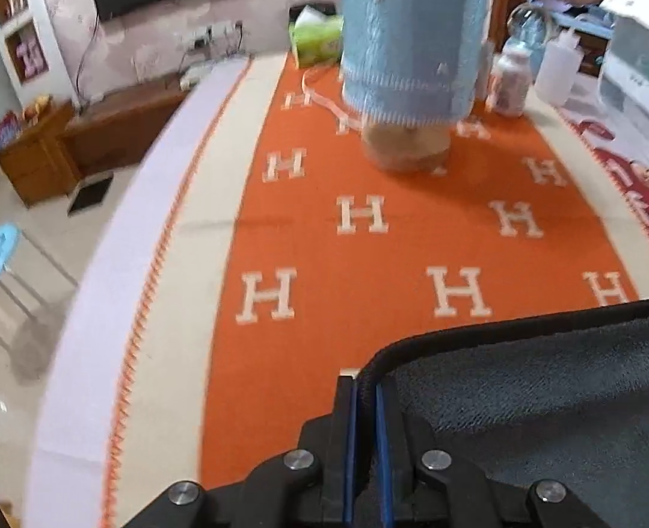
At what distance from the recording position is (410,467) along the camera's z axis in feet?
0.222

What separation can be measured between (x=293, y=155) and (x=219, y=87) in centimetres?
29.9

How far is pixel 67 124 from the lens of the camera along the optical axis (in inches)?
66.38

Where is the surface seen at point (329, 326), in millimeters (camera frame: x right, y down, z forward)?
(4, 45, 265)

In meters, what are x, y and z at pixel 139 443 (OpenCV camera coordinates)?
(-0.135, 0.123, 0.217)

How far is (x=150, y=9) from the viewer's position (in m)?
1.510

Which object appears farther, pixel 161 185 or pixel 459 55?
pixel 161 185

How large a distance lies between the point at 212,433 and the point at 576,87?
81.7cm

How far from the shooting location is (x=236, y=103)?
52.6 centimetres

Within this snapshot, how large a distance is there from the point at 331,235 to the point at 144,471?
242 millimetres

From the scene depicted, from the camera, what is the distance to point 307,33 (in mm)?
567

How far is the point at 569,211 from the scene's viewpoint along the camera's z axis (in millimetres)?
324

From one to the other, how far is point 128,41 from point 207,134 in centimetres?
188.9

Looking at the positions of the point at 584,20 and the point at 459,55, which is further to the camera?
the point at 584,20

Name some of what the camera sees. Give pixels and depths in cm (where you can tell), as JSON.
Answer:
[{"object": "orange table runner", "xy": [391, 247], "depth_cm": 30.8}, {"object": "tissue box", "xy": [316, 37], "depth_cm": 56.4}, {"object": "dark grey towel", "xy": [601, 416]}]

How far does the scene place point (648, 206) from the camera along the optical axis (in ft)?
1.074

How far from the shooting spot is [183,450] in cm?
21.3

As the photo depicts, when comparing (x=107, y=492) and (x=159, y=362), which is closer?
(x=107, y=492)
